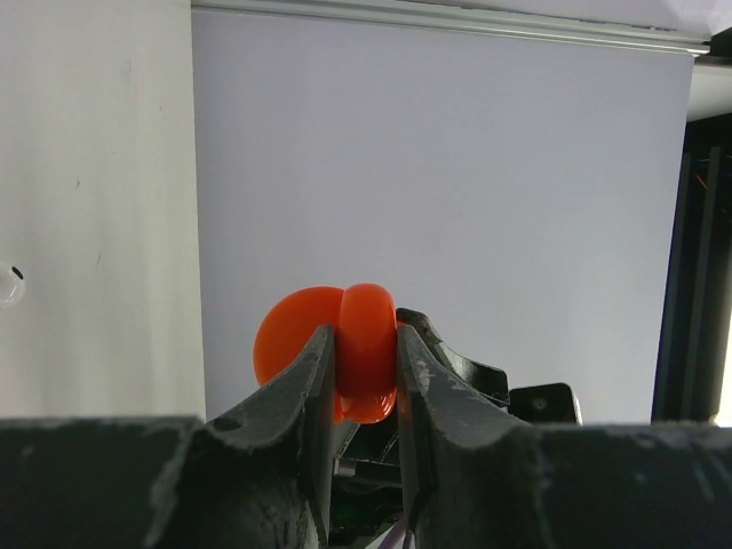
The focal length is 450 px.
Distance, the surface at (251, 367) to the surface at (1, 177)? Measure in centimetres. ~61.3 centimetres
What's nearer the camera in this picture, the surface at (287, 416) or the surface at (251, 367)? the surface at (287, 416)
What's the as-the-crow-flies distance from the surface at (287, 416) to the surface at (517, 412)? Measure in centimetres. ~23.3 centimetres
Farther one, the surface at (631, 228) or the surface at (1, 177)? the surface at (631, 228)
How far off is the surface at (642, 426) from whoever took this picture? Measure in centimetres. ~3.5 centimetres
